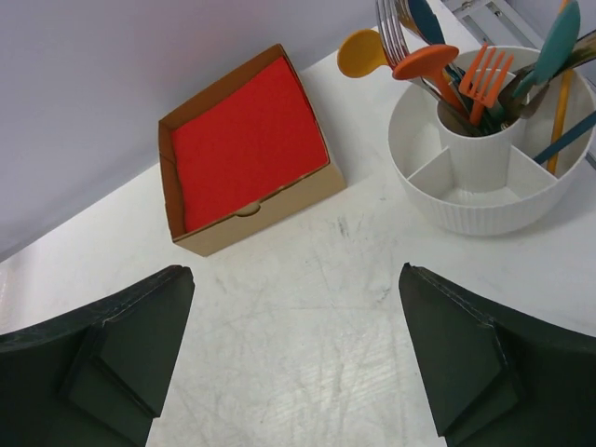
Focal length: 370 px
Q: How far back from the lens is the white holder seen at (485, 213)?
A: I'd say 275 mm.
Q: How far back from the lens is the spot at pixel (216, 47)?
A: I'd say 479 mm.
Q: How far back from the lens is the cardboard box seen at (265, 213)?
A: I'd say 425 mm.
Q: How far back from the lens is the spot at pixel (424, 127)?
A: I'd say 342 mm.
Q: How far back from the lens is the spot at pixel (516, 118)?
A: I'd say 240 mm.
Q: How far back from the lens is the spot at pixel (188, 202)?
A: I'd say 488 mm.
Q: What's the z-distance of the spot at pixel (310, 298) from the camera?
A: 398 mm from the camera.
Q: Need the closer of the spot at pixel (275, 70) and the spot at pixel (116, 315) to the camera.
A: The spot at pixel (116, 315) is closer.
